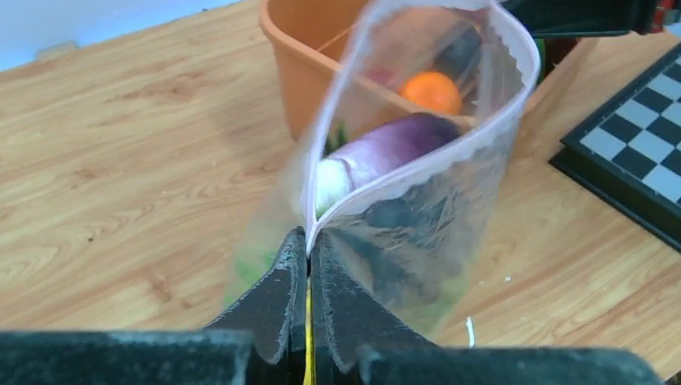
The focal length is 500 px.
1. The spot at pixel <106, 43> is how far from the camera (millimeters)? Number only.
685
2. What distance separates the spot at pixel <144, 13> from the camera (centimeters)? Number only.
71.8
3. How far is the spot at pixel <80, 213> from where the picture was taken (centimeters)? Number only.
51.1
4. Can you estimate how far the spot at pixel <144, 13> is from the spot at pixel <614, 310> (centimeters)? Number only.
71.0
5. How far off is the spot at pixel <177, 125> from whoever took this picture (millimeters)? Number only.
593
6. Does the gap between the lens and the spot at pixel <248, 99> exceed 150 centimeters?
No
